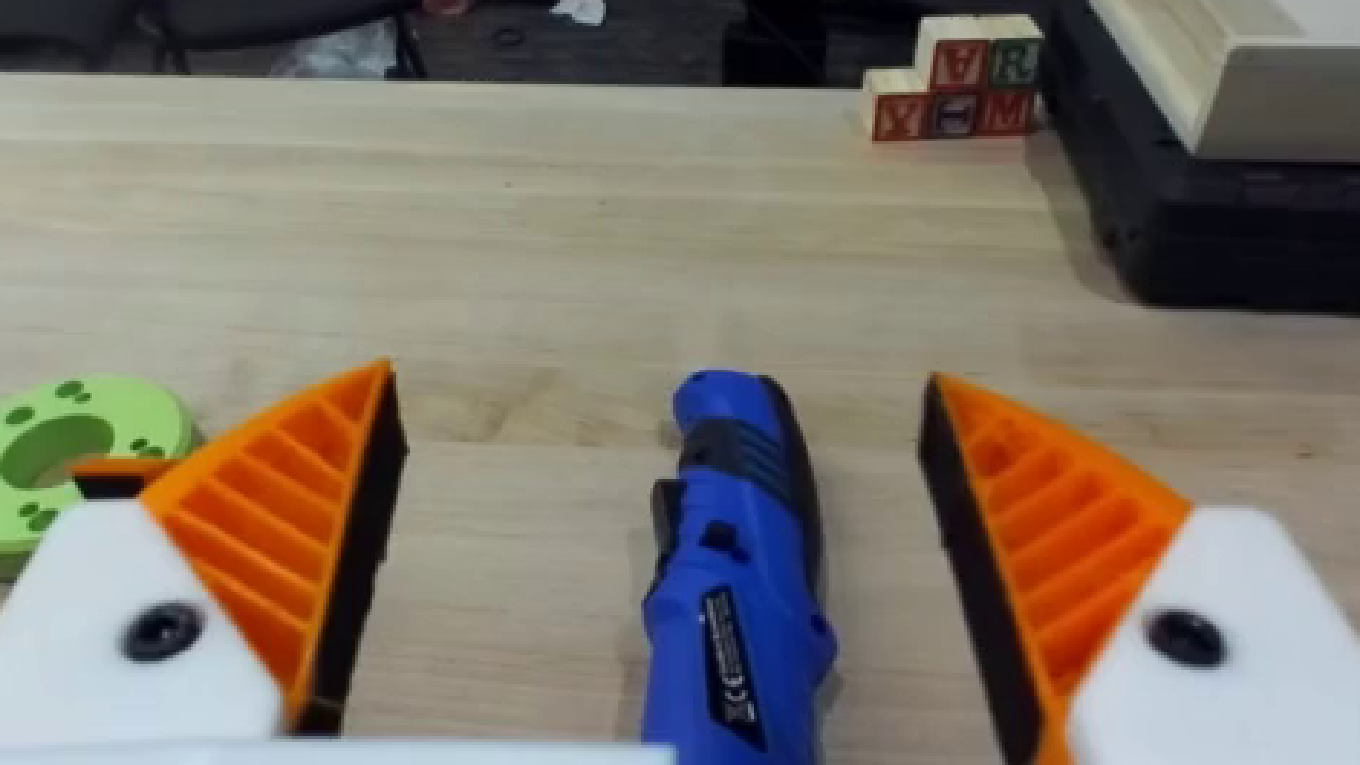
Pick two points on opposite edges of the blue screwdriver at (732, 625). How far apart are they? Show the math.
Actual size: about 5.4 cm
Opposite edges: (644, 623), (829, 628)
Size in pixels = sqrt((829 - 644)^2 + (628 - 623)^2) = 185 px
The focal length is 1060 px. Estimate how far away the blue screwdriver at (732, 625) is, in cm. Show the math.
Distance = focal length * actual size / size in pixels = 1060 * 5.4 / 185 = 30.9 cm
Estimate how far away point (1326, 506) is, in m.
0.38
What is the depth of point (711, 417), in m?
0.37
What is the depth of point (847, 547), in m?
0.36
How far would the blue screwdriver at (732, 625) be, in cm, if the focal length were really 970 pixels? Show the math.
Distance = focal length * actual size / size in pixels = 970 * 5.4 / 185 = 28.3 cm
